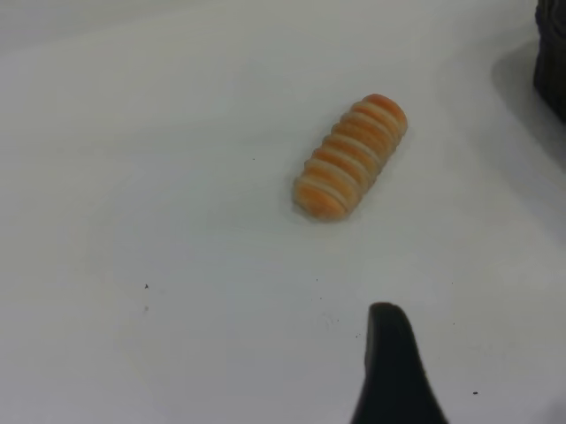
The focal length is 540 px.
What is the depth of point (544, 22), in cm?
52.1
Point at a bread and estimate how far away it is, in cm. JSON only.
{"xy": [349, 158], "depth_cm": 50.6}
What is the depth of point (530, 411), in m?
0.456
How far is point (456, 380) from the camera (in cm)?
46.5
